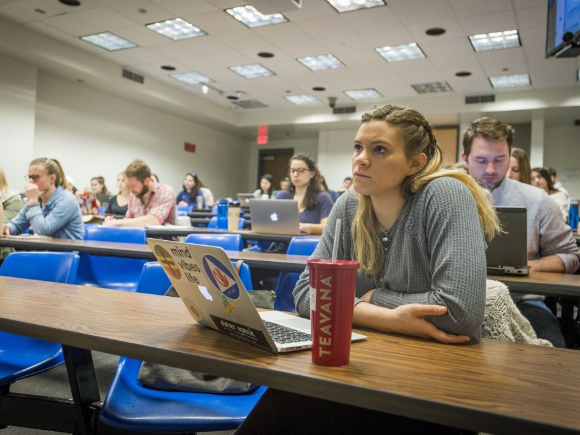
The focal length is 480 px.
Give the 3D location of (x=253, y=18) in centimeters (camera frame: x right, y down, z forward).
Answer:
(-48, -257, 619)

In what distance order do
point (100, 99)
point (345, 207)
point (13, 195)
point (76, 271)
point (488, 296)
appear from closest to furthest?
point (488, 296)
point (345, 207)
point (76, 271)
point (13, 195)
point (100, 99)

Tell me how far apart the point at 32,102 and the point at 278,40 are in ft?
13.7

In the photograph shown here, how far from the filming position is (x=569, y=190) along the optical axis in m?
10.5

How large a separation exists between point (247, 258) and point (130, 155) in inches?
338

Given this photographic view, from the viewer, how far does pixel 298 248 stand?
2586 millimetres

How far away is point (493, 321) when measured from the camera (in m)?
1.05

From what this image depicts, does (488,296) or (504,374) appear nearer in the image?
(504,374)

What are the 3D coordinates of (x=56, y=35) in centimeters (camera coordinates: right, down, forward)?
(-353, -274, 723)

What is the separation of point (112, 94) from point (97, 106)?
40 centimetres

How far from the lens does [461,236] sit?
0.99 m

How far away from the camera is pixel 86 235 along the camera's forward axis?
334 centimetres

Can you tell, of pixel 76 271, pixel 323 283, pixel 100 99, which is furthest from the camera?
pixel 100 99

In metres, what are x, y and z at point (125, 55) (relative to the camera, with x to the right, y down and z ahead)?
(-2.73, -2.68, 7.94)

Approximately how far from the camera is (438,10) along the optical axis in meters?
5.70

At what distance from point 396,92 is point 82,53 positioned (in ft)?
19.0

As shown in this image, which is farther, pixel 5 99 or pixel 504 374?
pixel 5 99

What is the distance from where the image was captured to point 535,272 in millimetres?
1920

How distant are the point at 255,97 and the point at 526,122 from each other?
5849 mm

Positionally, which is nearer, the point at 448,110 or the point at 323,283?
the point at 323,283

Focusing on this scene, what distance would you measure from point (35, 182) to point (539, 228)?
120 inches

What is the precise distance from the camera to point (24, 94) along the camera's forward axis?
25.1 feet

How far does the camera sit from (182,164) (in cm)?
1157
